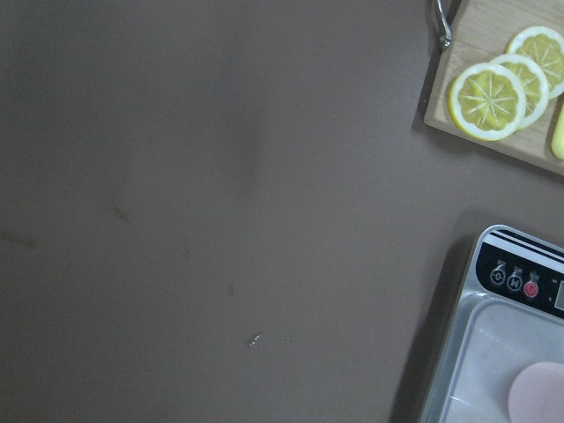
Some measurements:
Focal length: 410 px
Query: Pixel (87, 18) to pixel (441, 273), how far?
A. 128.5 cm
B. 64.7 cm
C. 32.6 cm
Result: C
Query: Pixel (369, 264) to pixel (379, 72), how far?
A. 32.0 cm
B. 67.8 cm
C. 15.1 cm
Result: C
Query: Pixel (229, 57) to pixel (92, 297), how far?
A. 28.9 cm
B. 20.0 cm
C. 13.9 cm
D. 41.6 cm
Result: B
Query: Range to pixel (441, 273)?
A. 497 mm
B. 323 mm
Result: B
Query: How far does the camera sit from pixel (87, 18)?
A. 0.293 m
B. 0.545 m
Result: A
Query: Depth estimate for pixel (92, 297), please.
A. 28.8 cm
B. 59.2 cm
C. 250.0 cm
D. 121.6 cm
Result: A
